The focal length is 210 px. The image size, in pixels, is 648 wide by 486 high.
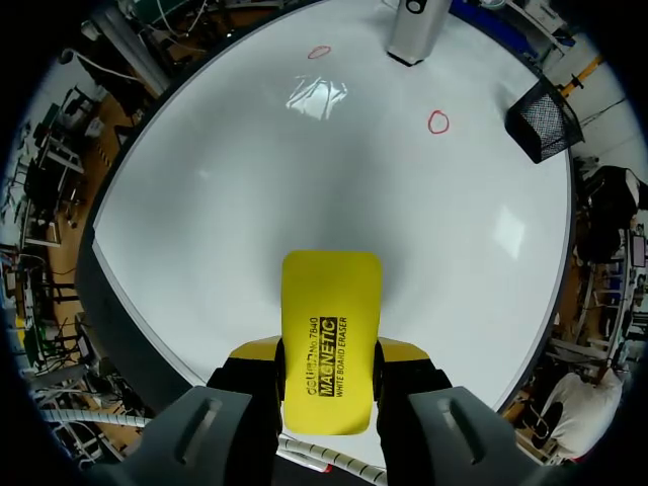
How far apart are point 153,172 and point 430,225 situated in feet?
0.948

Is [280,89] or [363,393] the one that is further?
[280,89]

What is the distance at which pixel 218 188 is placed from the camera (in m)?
0.165

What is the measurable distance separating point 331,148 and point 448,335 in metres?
0.191

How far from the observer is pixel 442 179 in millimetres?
166

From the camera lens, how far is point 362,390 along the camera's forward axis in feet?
0.287

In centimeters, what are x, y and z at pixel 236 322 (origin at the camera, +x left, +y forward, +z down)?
(7.5, 15.5, 6.1)

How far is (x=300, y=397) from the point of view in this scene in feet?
0.283

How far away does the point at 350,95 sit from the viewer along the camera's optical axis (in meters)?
0.175

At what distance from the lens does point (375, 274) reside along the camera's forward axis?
0.321 feet

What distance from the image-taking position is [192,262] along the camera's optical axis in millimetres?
159

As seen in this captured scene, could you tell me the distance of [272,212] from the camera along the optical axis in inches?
6.42

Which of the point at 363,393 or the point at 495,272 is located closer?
the point at 363,393

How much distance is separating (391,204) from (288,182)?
8.5cm

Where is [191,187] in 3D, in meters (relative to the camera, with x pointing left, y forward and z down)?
(0.129, 0.165, -0.056)

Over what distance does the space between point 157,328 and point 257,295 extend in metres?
0.126
